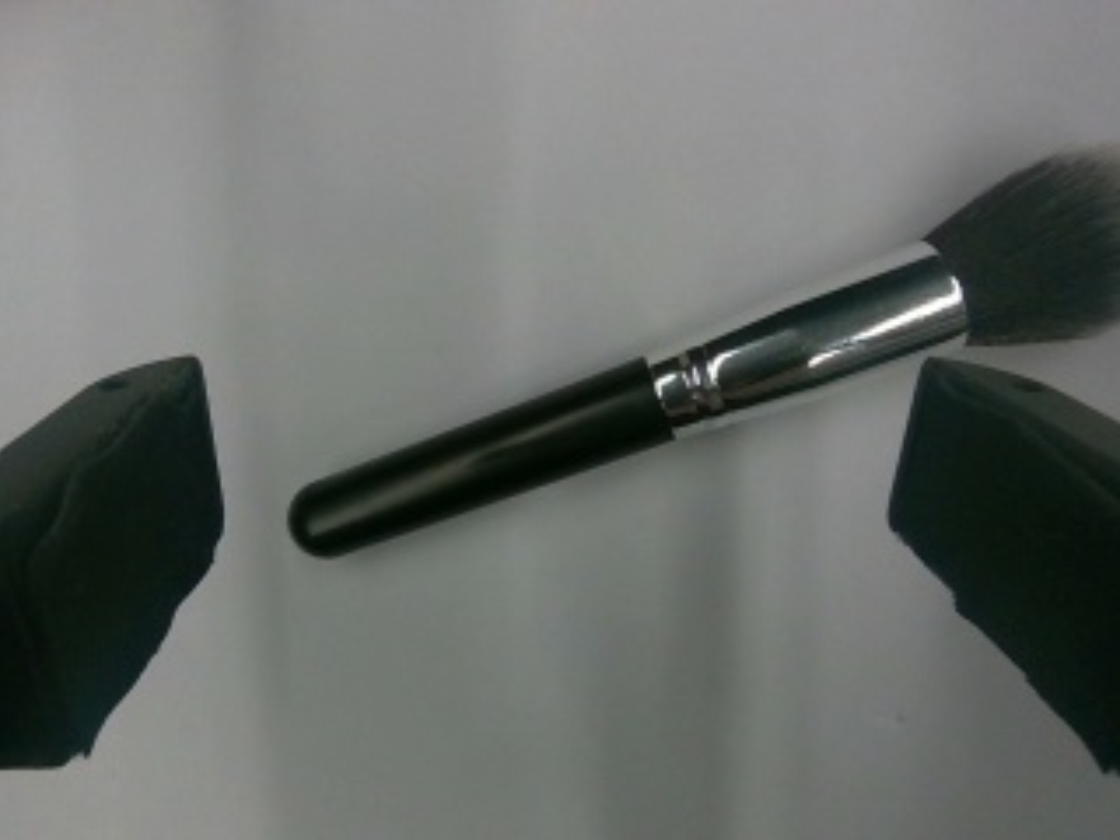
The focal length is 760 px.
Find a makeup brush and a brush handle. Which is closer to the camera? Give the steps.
Makeup brush: pixel (1048, 260), depth ≈ 12.0 cm
Brush handle: pixel (596, 421), depth ≈ 14.2 cm
Depths: 12.0 < 14.2
Closer: makeup brush
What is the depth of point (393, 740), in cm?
17.2
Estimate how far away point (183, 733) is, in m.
0.182
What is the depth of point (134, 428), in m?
0.071
